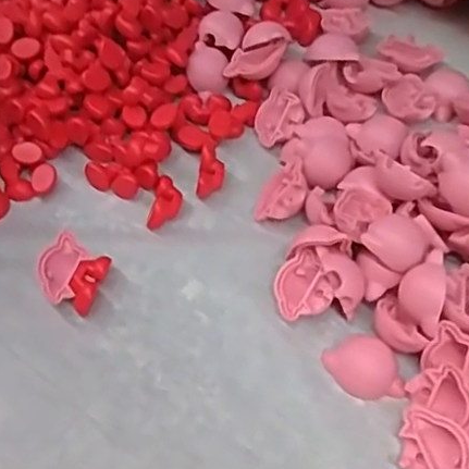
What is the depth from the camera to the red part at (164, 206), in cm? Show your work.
Opposite edges: (166, 175), (153, 230)
Actual size parallel to the image plane ~ 3.0 cm
Size in pixels = sqrt((166 - 153)**2 + (230 - 175)**2) = 57 px
Focal length ~ 690 px
Depth = focal length * actual size / size in pixels = 690 * 3.0 / 57 = 36.3 cm
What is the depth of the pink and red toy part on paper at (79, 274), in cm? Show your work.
Opposite edges: (82, 247), (54, 304)
Actual size parallel to the image plane ~ 3.2 cm
Size in pixels = sqrt((82 - 54)**2 + (304 - 247)**2) = 64 px
Depth = focal length * actual size / size in pixels = 690 * 3.2 / 64 = 34.5 cm
